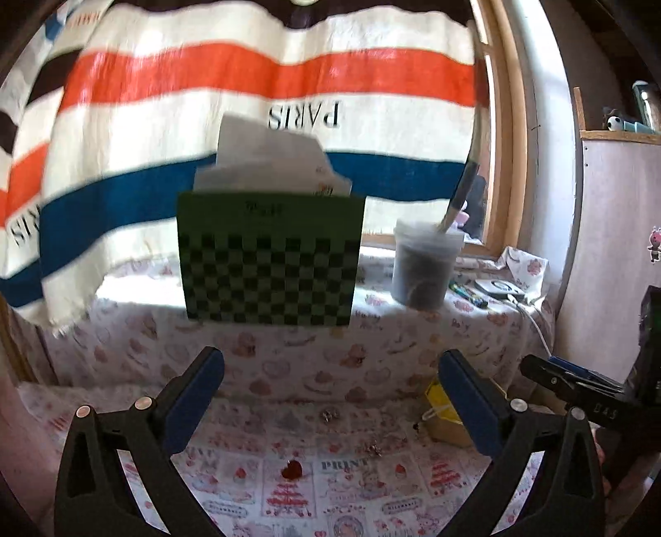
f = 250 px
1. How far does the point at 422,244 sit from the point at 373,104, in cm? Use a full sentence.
distance from the point at 373,104 to the point at 422,244 is roughly 17.6 centimetres
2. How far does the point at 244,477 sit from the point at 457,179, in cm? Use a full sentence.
distance from the point at 457,179 to the point at 244,477 is roughly 42.3 centimetres
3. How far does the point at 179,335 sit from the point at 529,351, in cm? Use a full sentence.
distance from the point at 529,351 to the point at 179,335 is roughly 56.9 centimetres
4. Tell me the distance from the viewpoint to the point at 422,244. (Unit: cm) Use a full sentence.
Seen from the camera, the point at 422,244 lies at a depth of 28.3 centimetres.
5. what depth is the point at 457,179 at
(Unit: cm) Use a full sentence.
Looking through the camera, the point at 457,179 is about 27.4 centimetres away.
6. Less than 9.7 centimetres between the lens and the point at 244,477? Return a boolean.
false
